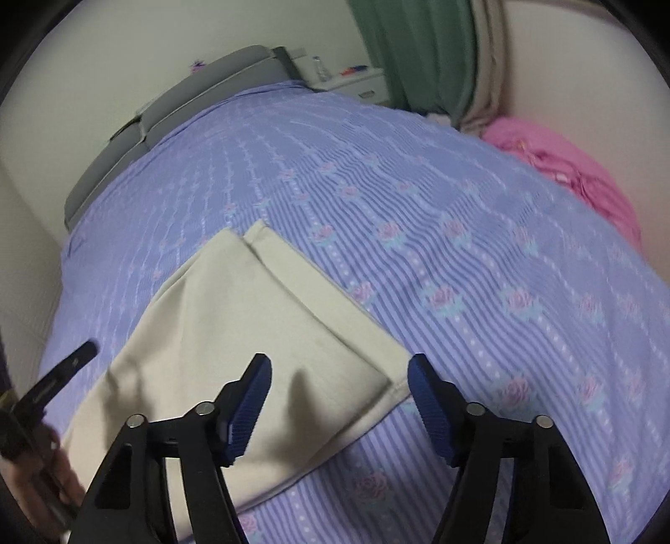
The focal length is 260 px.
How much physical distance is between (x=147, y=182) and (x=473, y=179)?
1.156 meters

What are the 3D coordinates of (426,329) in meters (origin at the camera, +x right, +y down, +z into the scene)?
(0.062, 0.029, 0.174)

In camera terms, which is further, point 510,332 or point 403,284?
point 403,284

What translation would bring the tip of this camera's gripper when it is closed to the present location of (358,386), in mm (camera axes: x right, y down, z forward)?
(11, 24, 19)

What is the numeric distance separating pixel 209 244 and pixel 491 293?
0.276 m

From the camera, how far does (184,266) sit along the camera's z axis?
0.247 m

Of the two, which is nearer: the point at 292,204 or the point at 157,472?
the point at 157,472

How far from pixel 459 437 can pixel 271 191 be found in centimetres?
38.0

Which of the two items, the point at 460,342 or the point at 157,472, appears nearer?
the point at 157,472

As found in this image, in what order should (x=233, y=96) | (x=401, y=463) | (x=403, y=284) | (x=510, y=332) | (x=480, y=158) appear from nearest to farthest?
1. (x=401, y=463)
2. (x=510, y=332)
3. (x=403, y=284)
4. (x=480, y=158)
5. (x=233, y=96)

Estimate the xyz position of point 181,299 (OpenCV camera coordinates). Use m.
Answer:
(-0.162, 0.012, 0.232)

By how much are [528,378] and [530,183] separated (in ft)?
0.752

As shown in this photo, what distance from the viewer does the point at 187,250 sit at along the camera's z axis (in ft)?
1.139

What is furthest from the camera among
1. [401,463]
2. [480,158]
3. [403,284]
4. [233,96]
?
[233,96]

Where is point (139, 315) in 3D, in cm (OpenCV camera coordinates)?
(-29.6, 4.2, 29.9)

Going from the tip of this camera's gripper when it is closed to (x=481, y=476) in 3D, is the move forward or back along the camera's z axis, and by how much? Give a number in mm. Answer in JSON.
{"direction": "back", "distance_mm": 86}

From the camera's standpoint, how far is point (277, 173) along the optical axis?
39.6 cm

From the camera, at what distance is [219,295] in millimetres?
224

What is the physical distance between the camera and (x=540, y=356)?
0.435 feet

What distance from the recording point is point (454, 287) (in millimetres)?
185

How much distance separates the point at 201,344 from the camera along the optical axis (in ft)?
0.655

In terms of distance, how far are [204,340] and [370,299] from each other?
0.479 ft

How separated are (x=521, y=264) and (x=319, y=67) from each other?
1912 millimetres

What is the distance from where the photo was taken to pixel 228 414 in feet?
0.233

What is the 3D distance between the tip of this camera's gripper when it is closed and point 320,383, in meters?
0.037

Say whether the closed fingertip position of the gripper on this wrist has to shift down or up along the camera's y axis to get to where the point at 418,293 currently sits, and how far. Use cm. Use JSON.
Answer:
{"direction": "up", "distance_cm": 3.2}

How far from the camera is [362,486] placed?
125mm
